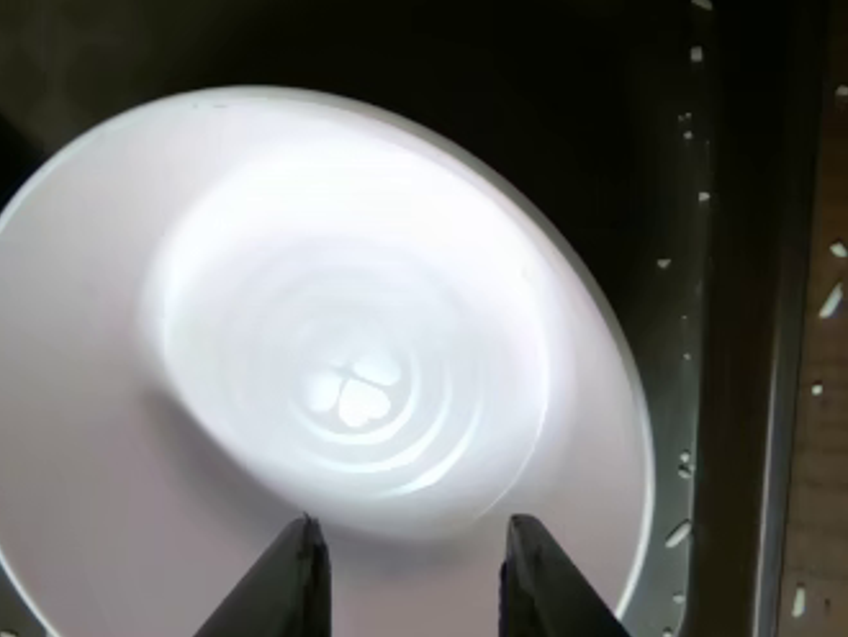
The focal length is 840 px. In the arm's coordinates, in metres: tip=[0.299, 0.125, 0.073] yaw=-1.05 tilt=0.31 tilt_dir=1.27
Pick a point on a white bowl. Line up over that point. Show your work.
White bowl: at (289, 327)
Spot straight below the gripper: (486, 380)
Error right in the image ~ -0.043 m
Error up in the image ~ 0.008 m
Image right, in the arm's axes = (cos(yaw), sin(yaw)) = (cos(-1.05), sin(-1.05)) = (0.498, -0.867)
Image up, in the arm's axes = (-sin(yaw), cos(yaw)) = (0.867, 0.498)
Move = error right * image right + error up * image up = -0.043 * (0.498, -0.867) + 0.008 * (0.867, 0.498) = (-0.014, 0.041) m
Target = tip + move = (0.299, 0.125) + (-0.014, 0.041) = (0.285, 0.166) m
Distance to move = sqrt((-0.014)**2 + 0.041**2) = 0.043 m
Lined up already (within 0.02 m)? 0.043 >= 0.02, so no
